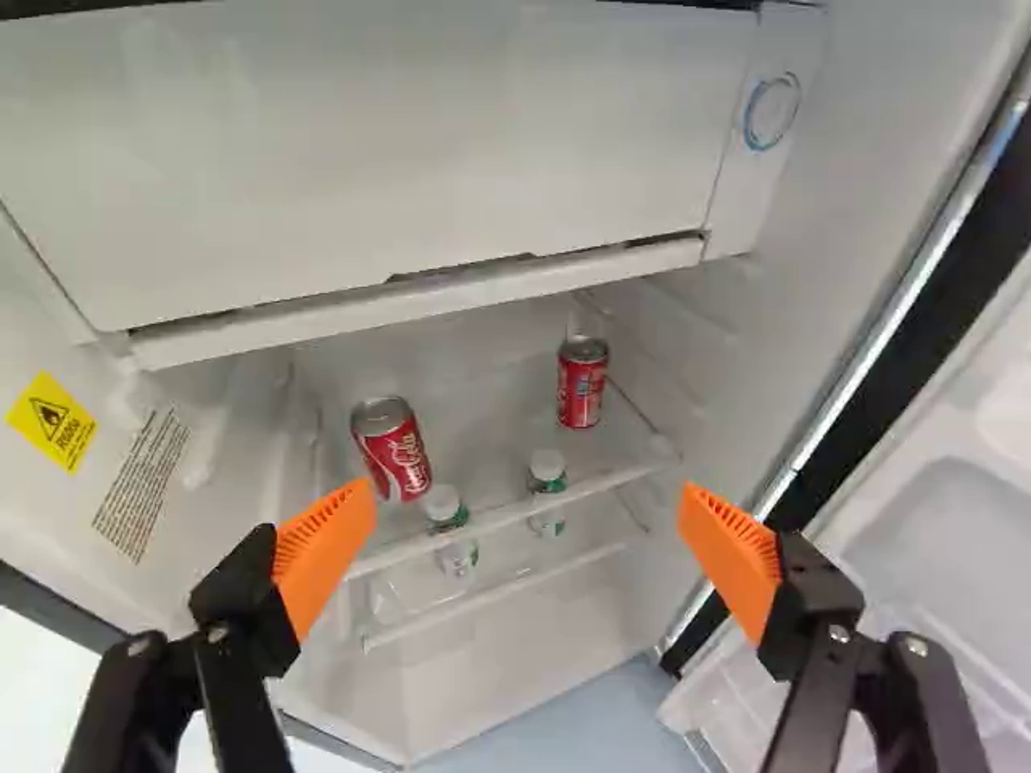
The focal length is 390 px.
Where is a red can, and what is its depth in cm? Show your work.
Position in the image: (384, 430)
Edges: (365, 458), (421, 439)
Apparent size = √((421 − 365)² + (458 − 439)²) = 59 px
Real size ≈ 5.2 cm
Distance = focal length × real size ÷ apparent size = 390 × 5.2 ÷ 59 = 34.4 cm
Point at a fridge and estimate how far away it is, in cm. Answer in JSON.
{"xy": [284, 213], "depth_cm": 16.3}
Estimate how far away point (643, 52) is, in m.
0.177
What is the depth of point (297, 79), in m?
0.138
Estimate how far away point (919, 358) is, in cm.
22.0
